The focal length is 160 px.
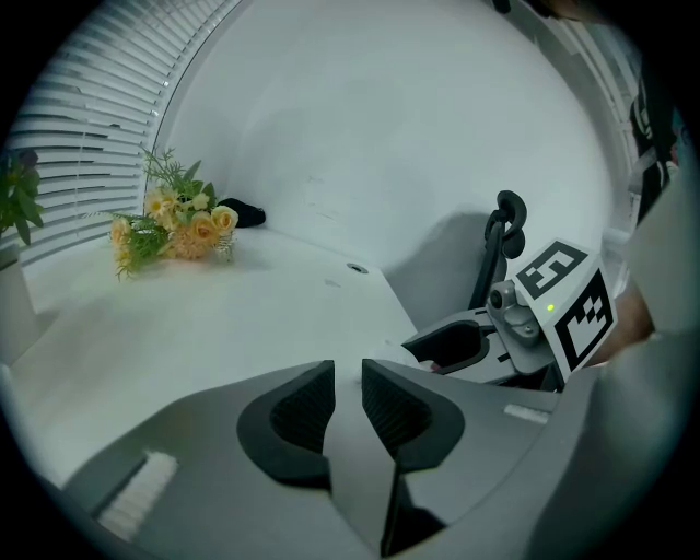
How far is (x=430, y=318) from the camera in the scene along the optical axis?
68.4 cm

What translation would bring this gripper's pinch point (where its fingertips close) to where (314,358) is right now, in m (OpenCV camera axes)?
(-0.042, 0.022, 0.036)

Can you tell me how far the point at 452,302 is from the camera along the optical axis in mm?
656

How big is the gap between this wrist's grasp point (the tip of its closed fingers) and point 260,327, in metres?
0.108

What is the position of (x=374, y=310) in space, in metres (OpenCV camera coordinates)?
(0.042, 0.054, 0.281)

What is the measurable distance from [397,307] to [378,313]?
0.066 metres

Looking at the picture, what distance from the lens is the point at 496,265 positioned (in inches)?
11.70

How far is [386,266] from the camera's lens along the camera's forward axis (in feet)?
1.926

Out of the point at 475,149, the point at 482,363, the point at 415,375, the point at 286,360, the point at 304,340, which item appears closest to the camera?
the point at 415,375

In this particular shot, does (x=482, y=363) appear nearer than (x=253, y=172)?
Yes

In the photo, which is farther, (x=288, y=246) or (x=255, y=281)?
(x=288, y=246)

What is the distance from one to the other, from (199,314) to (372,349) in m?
0.191

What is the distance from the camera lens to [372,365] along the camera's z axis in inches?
3.75

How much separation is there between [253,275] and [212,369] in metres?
0.167

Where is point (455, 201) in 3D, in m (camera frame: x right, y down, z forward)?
(0.377, -0.279, 0.503)

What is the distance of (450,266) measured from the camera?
59.4cm

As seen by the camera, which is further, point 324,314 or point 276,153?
point 276,153

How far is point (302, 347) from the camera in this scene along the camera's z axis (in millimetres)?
152

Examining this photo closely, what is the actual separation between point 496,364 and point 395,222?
1.682 ft

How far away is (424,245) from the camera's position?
1.845 feet

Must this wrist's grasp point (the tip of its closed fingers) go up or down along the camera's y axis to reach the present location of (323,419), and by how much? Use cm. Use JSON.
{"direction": "down", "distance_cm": 3.7}

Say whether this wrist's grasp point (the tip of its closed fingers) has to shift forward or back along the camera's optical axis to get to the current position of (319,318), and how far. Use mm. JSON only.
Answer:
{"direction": "forward", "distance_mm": 94}

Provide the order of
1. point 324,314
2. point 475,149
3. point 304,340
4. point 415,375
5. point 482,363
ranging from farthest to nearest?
point 475,149
point 324,314
point 304,340
point 482,363
point 415,375

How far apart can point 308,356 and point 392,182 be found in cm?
54.1

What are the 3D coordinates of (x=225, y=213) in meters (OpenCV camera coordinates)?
(-0.174, -0.091, 0.189)

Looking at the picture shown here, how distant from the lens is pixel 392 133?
0.418m

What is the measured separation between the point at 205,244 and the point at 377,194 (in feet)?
1.583
